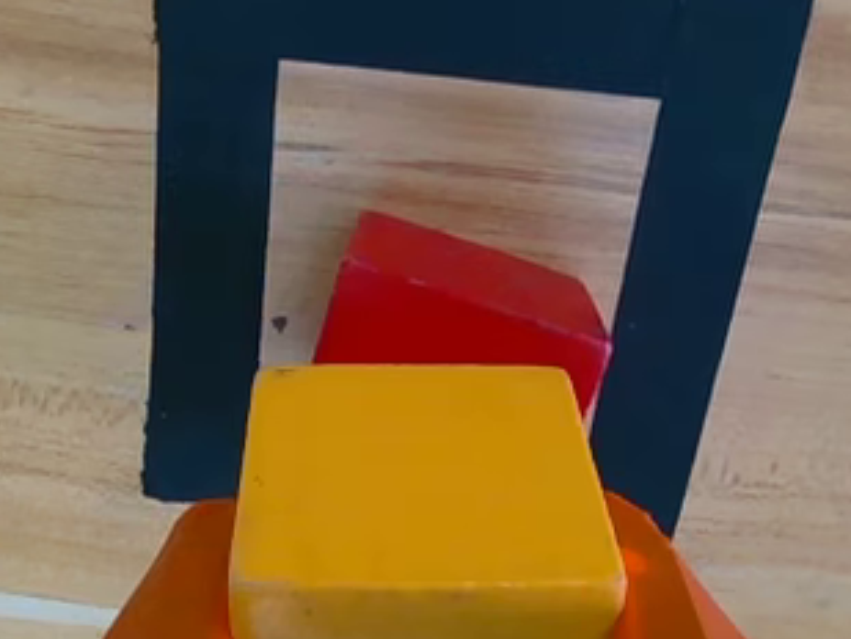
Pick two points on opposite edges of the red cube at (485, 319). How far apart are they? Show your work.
Actual size ≈ 3.9 cm
Opposite edges: (334, 284), (610, 349)
Apparent size = √((610 - 334)² + (349 - 284)²) = 284 px
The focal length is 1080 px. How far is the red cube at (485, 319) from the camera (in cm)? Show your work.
Depth = focal length · actual size / apparent size = 1080 · 3.9 / 284 = 14.8 cm
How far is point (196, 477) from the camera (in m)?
0.208
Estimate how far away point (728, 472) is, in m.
0.199
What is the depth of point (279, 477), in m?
0.125
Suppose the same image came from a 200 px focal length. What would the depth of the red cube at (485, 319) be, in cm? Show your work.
Depth = focal length · actual size / apparent size = 200 · 3.9 / 284 = 2.7 cm
